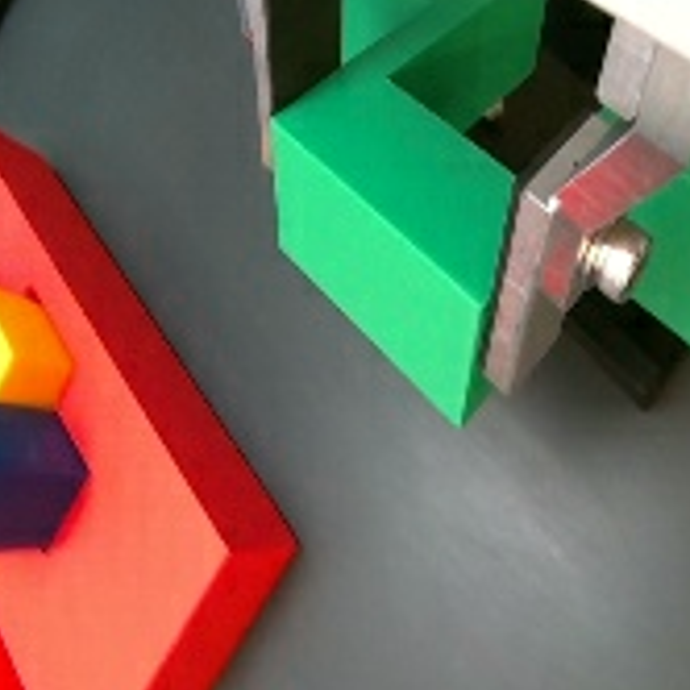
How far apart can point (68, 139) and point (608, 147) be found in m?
0.33

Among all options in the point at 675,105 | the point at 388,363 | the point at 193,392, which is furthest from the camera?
the point at 193,392

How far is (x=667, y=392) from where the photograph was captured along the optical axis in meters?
0.22

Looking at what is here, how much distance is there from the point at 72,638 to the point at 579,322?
0.20 meters

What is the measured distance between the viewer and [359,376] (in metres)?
0.27

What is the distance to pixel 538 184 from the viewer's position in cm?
11.1

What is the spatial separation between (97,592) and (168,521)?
3.9 cm

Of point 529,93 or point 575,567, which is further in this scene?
point 529,93

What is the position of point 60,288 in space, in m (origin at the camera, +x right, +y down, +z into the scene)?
(-0.120, -0.018, 0.277)

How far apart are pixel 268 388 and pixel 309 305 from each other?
3.3 centimetres

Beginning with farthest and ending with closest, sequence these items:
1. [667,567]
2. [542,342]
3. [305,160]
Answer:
1. [667,567]
2. [305,160]
3. [542,342]

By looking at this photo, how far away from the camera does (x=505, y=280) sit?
0.403 ft

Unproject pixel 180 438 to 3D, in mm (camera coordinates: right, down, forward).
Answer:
(-64, 28, 257)

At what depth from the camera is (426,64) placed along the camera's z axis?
18.1 centimetres

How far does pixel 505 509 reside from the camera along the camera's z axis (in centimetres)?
23.8

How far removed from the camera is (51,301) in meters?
0.28

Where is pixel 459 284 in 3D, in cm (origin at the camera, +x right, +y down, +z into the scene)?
(2.4, -0.9, 13.5)

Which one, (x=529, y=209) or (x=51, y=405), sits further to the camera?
(x=51, y=405)

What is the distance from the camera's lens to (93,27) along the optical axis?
370 millimetres

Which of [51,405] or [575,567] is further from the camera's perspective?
[51,405]

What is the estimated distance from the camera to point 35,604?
0.854 feet

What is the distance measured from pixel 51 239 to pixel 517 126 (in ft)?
0.68

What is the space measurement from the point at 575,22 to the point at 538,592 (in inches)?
6.11
